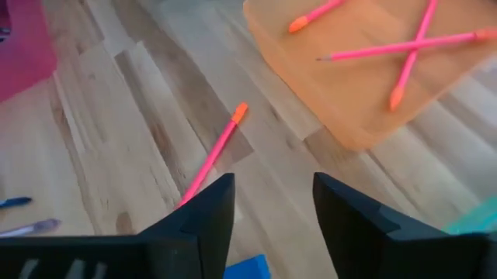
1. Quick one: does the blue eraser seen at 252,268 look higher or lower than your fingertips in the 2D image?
Lower
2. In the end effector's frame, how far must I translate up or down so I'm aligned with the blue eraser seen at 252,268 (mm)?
Down 126 mm
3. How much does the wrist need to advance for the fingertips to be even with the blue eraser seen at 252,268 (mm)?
70 mm
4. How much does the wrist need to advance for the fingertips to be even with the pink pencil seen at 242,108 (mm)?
175 mm
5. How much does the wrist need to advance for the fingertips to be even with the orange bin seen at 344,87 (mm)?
177 mm
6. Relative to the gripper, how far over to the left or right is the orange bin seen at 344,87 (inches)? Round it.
Right 3 in
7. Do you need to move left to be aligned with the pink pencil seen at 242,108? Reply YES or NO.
YES
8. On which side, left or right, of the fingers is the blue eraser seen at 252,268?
Left
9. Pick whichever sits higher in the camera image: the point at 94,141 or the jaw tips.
The point at 94,141
